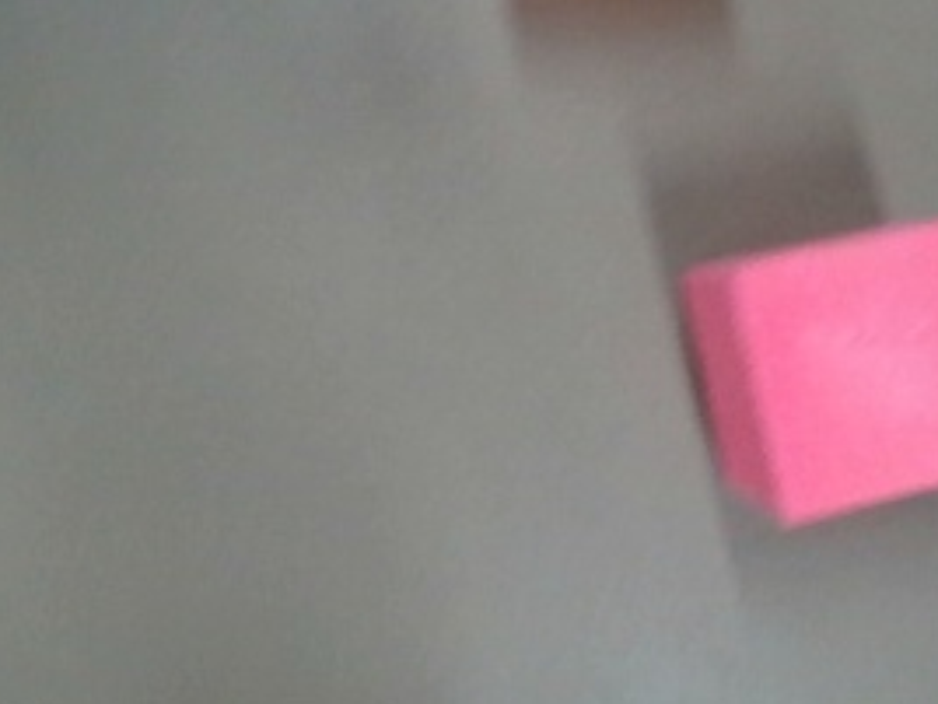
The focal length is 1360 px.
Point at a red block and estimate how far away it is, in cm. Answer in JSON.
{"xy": [855, 355], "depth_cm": 31.3}
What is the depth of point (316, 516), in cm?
36.1
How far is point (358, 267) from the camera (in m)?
0.36
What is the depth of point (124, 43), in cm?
35.4
